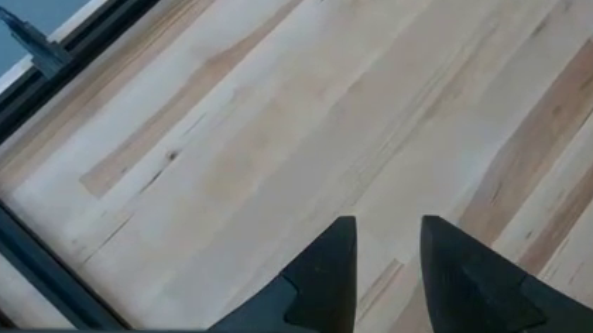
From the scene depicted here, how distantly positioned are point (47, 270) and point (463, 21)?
404 mm

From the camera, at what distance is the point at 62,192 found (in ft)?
1.296

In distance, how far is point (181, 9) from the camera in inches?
16.79

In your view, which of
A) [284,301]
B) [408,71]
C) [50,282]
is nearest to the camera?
[284,301]

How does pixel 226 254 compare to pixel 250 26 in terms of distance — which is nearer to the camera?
pixel 226 254

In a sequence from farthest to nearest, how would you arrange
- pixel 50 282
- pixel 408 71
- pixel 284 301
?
pixel 408 71, pixel 50 282, pixel 284 301

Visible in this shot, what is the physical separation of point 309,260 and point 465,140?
338 mm

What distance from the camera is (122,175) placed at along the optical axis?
15.56 inches

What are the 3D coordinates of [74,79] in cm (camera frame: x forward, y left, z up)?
(41.7, 19.0, 7.5)

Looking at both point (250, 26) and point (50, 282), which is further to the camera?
point (250, 26)

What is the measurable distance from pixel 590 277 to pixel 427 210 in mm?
147

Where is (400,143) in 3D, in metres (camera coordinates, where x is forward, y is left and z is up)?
(0.387, -0.090, 0.020)

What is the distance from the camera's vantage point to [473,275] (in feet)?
0.238

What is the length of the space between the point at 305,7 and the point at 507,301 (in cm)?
39.4

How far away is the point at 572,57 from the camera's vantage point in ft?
1.295

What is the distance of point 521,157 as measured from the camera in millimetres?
378

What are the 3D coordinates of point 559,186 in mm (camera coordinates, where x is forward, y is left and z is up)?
(370, -227, -18)

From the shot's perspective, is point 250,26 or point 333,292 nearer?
point 333,292

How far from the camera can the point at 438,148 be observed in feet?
1.259

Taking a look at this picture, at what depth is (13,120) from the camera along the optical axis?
40.3cm

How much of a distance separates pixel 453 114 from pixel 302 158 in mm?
138

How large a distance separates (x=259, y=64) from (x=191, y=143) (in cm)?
9.1

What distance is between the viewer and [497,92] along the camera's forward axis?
0.392m
